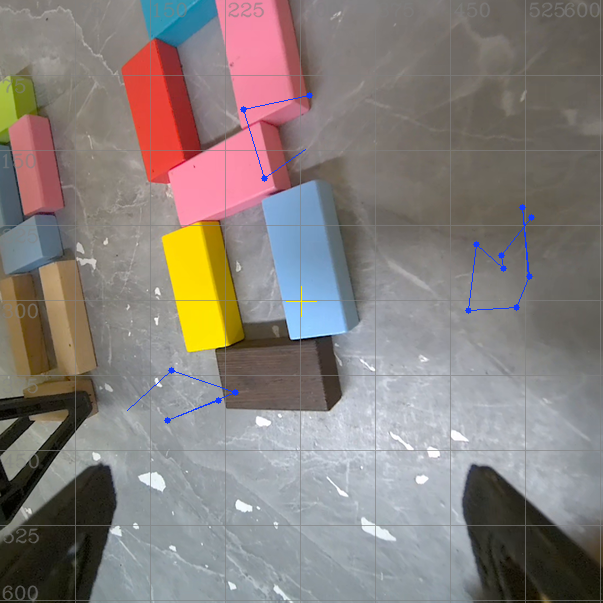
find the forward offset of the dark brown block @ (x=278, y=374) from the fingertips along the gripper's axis 7.2 cm
